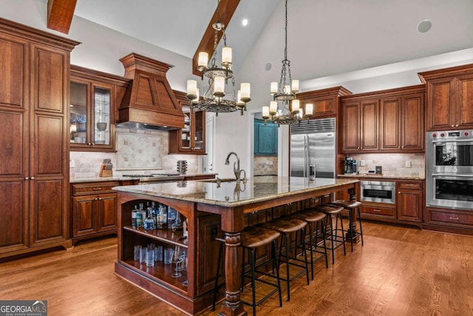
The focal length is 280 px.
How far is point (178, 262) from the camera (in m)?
2.627
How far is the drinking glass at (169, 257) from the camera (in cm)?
280.7
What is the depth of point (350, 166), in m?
6.088
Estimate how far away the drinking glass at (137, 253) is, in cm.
287.7
